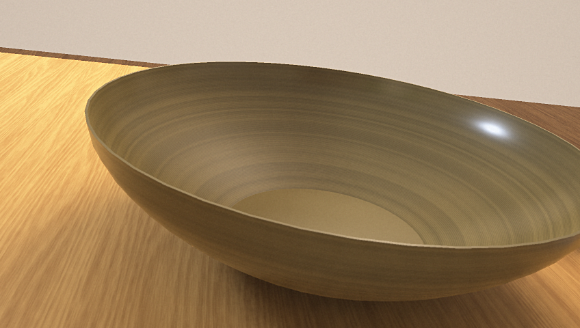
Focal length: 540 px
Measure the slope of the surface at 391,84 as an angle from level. Approx. 77°.
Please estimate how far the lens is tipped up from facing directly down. Approx. 68°.
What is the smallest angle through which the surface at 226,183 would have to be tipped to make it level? Approx. 31°.
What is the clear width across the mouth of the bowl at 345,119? Approx. 23.2cm.
